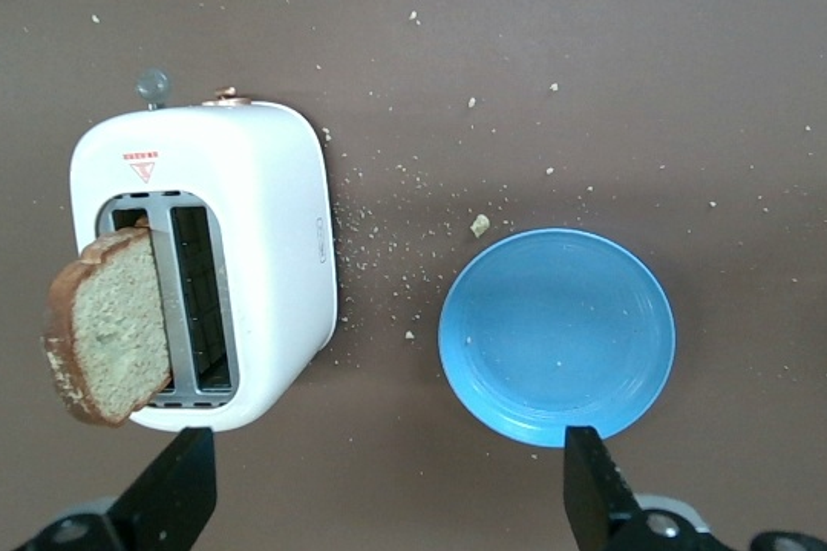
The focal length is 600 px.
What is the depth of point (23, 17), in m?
0.533
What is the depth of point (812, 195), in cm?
47.7
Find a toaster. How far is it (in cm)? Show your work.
Pixel: (221, 173)
Opposite edges: (185, 108), (236, 426)
Size in pixels = sqrt((236 - 185)^2 + (426 - 108)^2) = 322 px
Real size: about 21.3 cm
Depth = focal length * real size / size in pixels = 600 * 21.3 / 322 = 39.7 cm
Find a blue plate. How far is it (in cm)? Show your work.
Pixel: (558, 331)
Opposite edges: (441, 359), (671, 313)
Size in pixels = sqrt((671 - 441)^2 + (359 - 313)^2) = 235 px
Real size: about 19.7 cm
Depth = focal length * real size / size in pixels = 600 * 19.7 / 235 = 50.3 cm
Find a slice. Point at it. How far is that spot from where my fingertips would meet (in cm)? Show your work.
Where the fingertips would meet: pixel (392, 439), depth: about 16.4 cm
Slice: pixel (106, 345), depth: about 34.3 cm
Forward = object depth - fingertip depth = 34.3 - 16.4 = 17.9 cm
Right of the fingertips: about -17.8 cm
Down from the fingertips: about 1.4 cm
Total distance = sqrt(forward^2 + right^2 + down^2) = sqrt(17.9^2 + (-17.8)^2 + 1.4^2) = 25.3 cm
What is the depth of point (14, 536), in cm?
65.2
